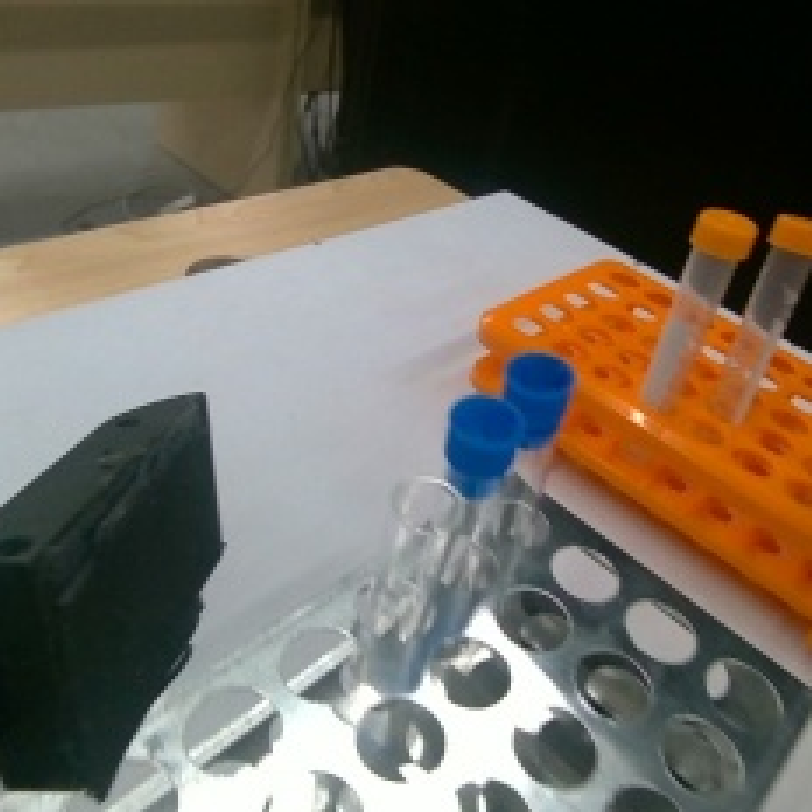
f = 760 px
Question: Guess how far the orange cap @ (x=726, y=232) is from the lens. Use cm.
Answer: 26.6 cm

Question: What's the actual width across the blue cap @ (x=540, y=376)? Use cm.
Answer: 1.3 cm

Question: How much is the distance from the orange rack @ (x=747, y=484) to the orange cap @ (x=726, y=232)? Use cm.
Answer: 9.5 cm

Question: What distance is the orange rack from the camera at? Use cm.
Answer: 28.9 cm

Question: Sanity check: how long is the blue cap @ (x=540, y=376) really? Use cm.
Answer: 2.0 cm

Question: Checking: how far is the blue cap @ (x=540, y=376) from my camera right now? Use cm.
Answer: 17.5 cm

